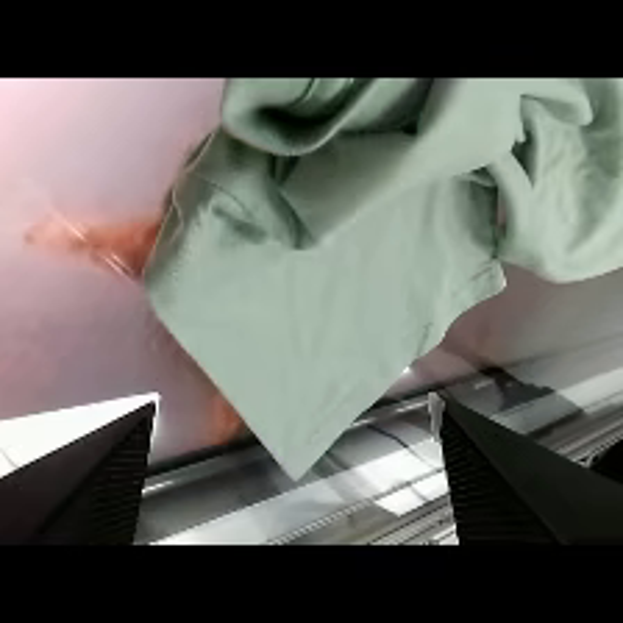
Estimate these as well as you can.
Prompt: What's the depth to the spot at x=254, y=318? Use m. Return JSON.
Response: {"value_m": 0.299}

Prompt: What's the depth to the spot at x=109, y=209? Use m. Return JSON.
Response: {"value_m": 0.233}

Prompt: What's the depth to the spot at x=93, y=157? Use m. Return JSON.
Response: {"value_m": 0.219}

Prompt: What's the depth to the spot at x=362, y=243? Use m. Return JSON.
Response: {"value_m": 0.323}

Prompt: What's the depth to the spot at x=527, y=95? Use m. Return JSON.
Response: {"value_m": 0.343}

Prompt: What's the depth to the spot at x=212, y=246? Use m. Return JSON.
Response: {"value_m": 0.262}

